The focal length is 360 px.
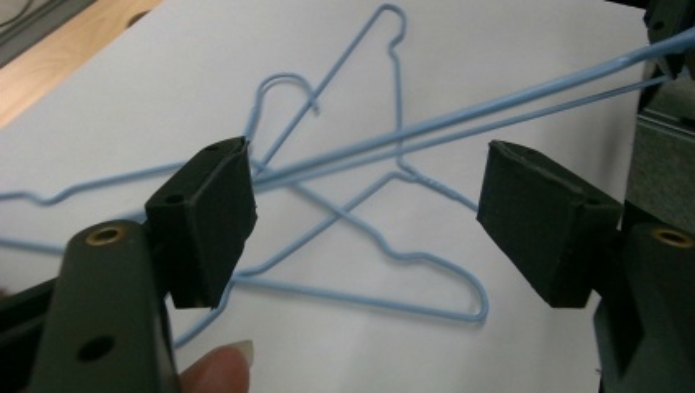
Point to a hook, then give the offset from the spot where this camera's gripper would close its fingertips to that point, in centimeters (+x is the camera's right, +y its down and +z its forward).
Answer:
(286, 76), offset (-6.4, -11.2, 23.5)

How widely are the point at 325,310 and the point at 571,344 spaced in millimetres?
162

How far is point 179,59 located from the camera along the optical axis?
0.354 m

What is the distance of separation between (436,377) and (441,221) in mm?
108

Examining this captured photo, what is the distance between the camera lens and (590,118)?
32.1 cm

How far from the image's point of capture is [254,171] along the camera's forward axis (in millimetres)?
291

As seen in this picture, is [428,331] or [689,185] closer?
[428,331]

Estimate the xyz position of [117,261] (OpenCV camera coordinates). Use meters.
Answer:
(-0.044, 0.012, 0.067)

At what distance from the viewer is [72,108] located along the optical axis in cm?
32.2

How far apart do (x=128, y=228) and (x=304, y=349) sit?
176 millimetres

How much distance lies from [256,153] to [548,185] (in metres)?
0.253

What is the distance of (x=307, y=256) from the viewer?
0.844 ft

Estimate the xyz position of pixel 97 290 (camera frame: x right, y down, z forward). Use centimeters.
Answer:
(-4.3, 1.6, 6.0)

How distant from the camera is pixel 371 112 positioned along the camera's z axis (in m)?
0.323

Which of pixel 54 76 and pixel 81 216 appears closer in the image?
pixel 81 216

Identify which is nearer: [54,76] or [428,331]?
[428,331]

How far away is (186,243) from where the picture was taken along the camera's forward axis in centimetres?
7.8

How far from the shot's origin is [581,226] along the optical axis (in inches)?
2.93
